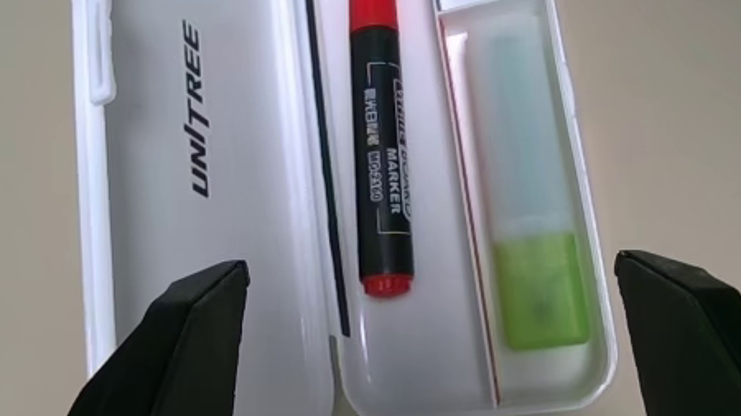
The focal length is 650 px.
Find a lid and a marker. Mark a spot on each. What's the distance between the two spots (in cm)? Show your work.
Lid: at (205, 180), depth: about 18.5 cm
Marker: at (379, 138), depth: about 21.7 cm
Gap in the image plane: about 5.2 cm
Depth gap = 21.7 - 18.5 = 3.2 cm
Straight-line distance = sqrt(gap in the image plane^2 + depth gap^2) = sqrt(5.2^2 + 3.2^2) = 6.1 cm
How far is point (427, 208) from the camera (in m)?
0.222
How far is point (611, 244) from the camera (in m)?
0.208
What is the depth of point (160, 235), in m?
0.165
